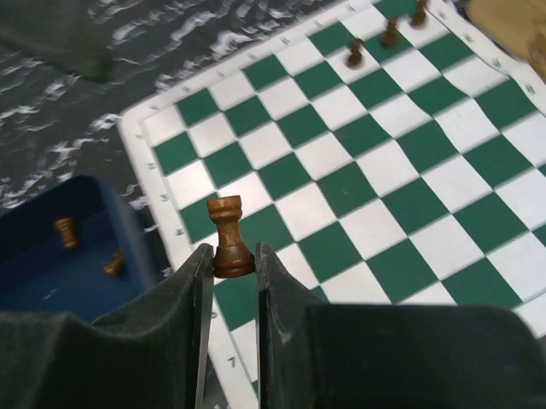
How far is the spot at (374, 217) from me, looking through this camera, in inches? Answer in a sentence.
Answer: The camera depth at the spot at (374, 217) is 11.3 inches.
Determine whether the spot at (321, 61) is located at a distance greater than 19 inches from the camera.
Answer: no
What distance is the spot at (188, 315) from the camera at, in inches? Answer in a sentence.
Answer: The spot at (188, 315) appears at a camera distance of 3.2 inches.
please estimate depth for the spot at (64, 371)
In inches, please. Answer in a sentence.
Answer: The spot at (64, 371) has a depth from the camera of 1.2 inches.
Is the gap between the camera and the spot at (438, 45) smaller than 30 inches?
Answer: yes
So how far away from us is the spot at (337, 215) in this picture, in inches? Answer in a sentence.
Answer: Measured from the camera, the spot at (337, 215) is 11.4 inches away.
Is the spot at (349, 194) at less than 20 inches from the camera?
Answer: yes
